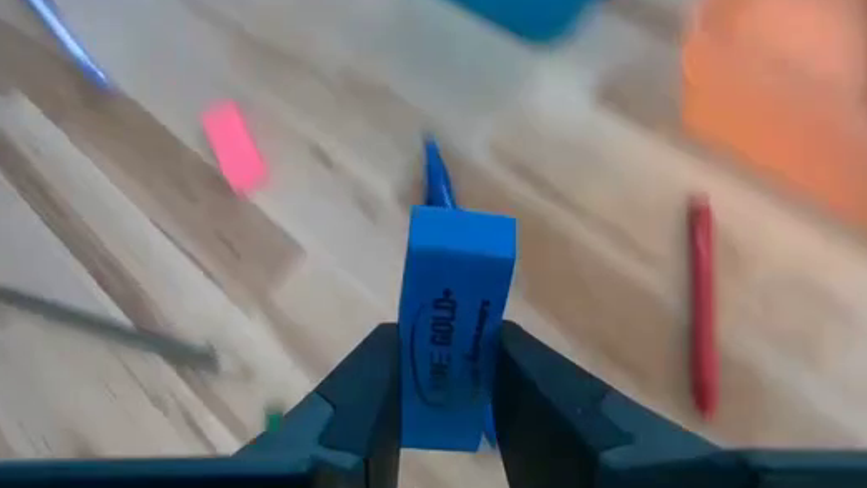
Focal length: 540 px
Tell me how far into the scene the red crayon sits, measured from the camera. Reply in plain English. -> It's roughly 214 mm from the lens.
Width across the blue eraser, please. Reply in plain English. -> It's about 18 mm across.
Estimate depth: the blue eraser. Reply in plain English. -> Around 91 mm.
